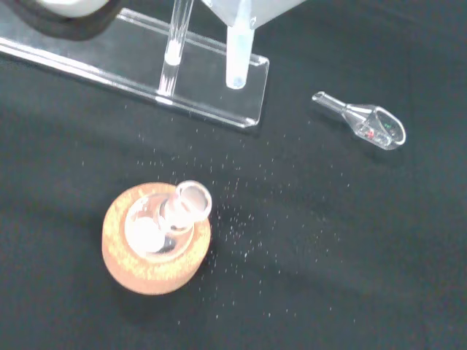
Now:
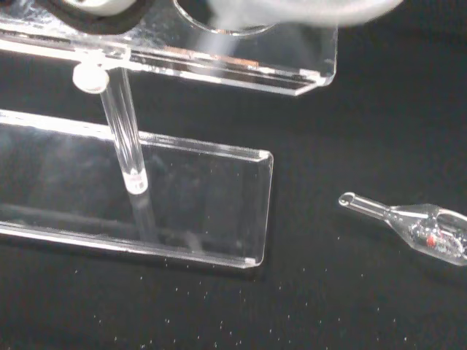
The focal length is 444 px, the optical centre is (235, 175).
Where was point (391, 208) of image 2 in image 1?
[347, 105]
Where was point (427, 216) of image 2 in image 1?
[371, 111]
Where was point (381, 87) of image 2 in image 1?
[346, 37]
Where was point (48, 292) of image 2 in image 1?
[105, 114]
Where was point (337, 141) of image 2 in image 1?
[313, 63]
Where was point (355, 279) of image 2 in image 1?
[318, 147]
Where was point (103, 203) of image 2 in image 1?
[145, 67]
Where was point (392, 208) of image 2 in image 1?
[348, 105]
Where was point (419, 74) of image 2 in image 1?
[372, 34]
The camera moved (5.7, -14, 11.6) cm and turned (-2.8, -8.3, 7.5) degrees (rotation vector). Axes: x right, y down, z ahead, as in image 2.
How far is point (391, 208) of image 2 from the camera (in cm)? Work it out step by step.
Match in image 1: (347, 105)
Lens distortion: small
With the camera's turn undone = (347, 105) rotated by (2.8, 8.3, -7.5) degrees = (407, 59)
Shift in y = 59 - 208 = -149 px
Pixels from centre = 59 - 175 = -116 px
Depth = (focal length * move down - pixels from centre * move ahead) / shift = (444 * (-14) - (-116) * 11.6) / (-149) = (-6216 - (-1345.6)) / (-149) = -4870.4 / (-149) = 32.7 cm
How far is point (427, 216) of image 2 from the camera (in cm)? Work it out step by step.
Match in image 1: (371, 111)
Lens distortion: small
With the camera's turn undone = (371, 111) rotated by (2.8, 8.3, -7.5) degrees = (435, 62)
Shift in y = 62 - 216 = -154 px
Pixels from centre = 62 - 175 = -113 px
Depth = (focal length * move down - pixels from centre * move ahead) / shift = (444 * (-14) - (-113) * 11.6) / (-154) = (-6216 - (-1310.8)) / (-154) = -4905.2 / (-154) = 31.9 cm
